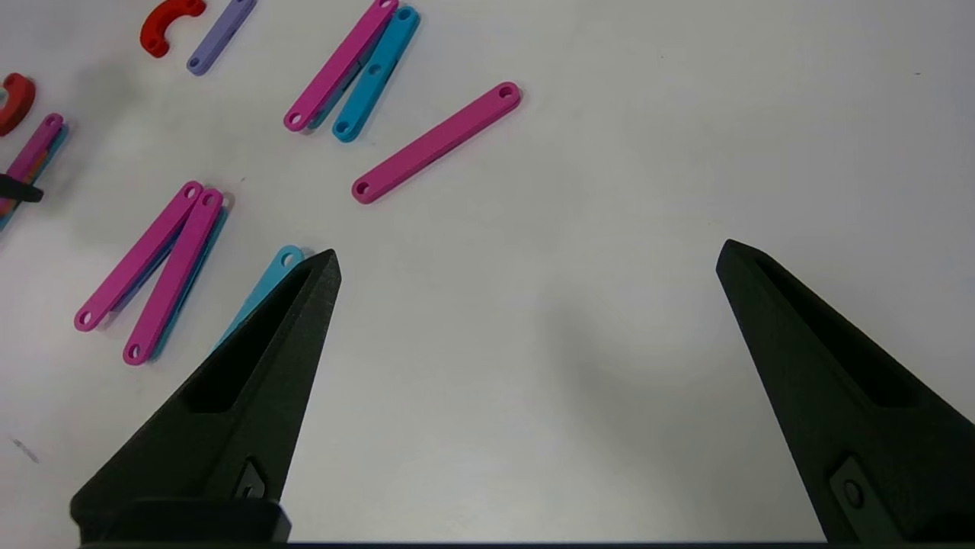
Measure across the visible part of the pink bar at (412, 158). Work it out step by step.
True size ≈ 12.8 cm
Edge pixels: (354, 198), (518, 88)
Apparent size = √((518 - 354)² + (198 - 88)²) = 197 px
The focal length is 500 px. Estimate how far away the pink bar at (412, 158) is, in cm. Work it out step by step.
Distance = focal length · true size / apparent size = 500 · 12.8 / 197 = 32.5 cm
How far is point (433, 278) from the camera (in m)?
0.297
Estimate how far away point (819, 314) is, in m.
0.092
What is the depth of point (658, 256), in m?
0.268
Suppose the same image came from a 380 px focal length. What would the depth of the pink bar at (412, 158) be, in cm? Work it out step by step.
Distance = focal length · true size / apparent size = 380 · 12.8 / 197 = 24.7 cm
